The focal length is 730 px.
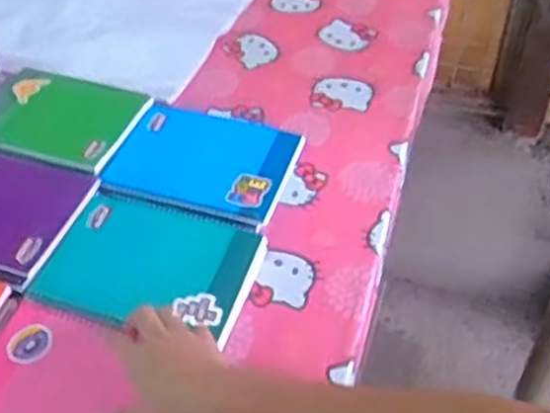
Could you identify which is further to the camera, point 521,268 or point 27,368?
point 521,268

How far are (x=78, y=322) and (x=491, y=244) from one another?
1265mm

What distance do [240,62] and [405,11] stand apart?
0.901 feet

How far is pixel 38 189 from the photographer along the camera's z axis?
0.806m

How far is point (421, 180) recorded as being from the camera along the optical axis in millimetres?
1659

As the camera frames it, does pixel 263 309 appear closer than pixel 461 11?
Yes

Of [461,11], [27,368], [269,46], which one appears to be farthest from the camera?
[461,11]

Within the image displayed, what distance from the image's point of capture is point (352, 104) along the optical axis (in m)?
0.967

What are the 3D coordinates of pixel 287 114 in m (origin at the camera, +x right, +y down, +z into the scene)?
(0.016, -0.121, 0.952)

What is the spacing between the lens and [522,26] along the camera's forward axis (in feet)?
4.756

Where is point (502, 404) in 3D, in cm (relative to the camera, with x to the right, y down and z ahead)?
(13.7, 12.0, 46.8)

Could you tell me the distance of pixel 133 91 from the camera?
3.074ft

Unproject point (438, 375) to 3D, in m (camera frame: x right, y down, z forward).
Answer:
(0.365, 0.380, 1.720)

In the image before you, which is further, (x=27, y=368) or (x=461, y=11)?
(x=461, y=11)

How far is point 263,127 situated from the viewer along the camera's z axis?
89.1 cm

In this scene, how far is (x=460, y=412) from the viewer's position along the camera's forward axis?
0.471 meters

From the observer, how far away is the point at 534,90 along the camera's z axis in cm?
154.6

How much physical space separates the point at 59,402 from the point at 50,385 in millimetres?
20

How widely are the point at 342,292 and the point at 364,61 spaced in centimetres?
41.8

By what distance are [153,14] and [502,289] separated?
1.128 meters

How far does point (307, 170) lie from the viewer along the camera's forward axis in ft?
2.846

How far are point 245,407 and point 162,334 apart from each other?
4.28 inches

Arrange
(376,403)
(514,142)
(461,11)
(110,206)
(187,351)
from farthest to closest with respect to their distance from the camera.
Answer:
(514,142) > (461,11) > (110,206) > (187,351) > (376,403)
